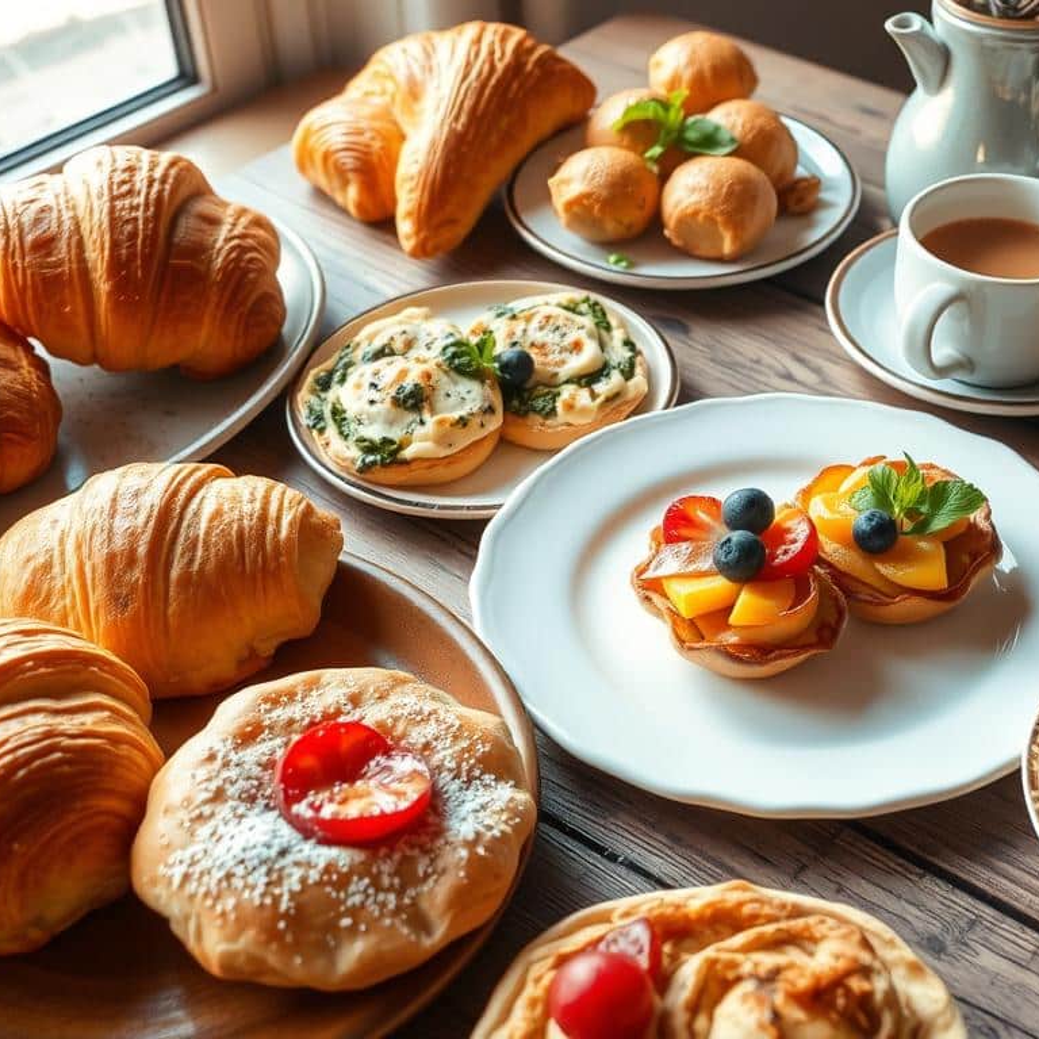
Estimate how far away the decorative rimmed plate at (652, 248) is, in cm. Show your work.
Edges: (507, 214), (862, 196)
Physical size ≈ 17.2 cm
Apparent size = √((862 - 507)² + (214 - 196)²) = 355 px
Focal length ≈ 1970 px
Depth = focal length · physical size / apparent size = 1970 · 17.2 / 355 = 95.4 cm
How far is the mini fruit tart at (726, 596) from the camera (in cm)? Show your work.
Edges: (632, 588), (838, 588)
Physical size ≈ 7.5 cm
Apparent size = 838 - 632 = 206 px
Depth = focal length · physical size / apparent size = 1970 · 7.5 / 206 = 71.7 cm
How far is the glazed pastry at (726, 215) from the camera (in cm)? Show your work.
Edges: (659, 209), (778, 209)
Physical size ≈ 5.5 cm
Apparent size = 778 - 659 = 119 px
Depth = focal length · physical size / apparent size = 1970 · 5.5 / 119 = 91.1 cm
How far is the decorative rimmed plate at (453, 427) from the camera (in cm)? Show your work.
Edges: (324, 478), (611, 300)
Physical size ≈ 14.3 cm
Apparent size = √((611 - 324)² + (478 - 300)²) = 338 px
Depth = focal length · physical size / apparent size = 1970 · 14.3 / 338 = 83.3 cm
